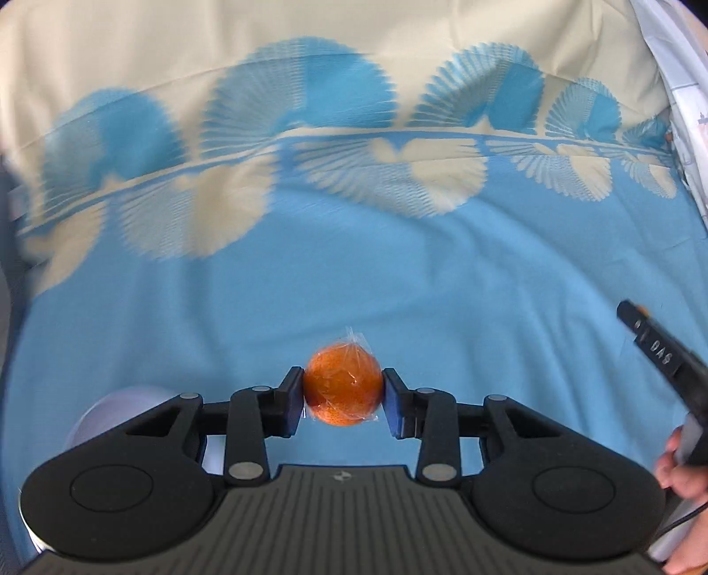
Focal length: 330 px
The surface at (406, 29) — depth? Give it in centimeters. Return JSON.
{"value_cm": 32.2}

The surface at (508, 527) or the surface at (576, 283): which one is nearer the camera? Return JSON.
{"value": "surface at (508, 527)"}

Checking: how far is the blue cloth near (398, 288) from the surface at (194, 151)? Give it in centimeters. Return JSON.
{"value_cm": 32.6}

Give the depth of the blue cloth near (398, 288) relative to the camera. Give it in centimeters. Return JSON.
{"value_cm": 31.4}

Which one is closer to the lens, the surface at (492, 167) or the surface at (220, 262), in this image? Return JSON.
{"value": "surface at (220, 262)"}

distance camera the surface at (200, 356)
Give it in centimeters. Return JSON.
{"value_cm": 28.2}

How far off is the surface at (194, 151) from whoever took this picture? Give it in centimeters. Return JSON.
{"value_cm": 38.3}

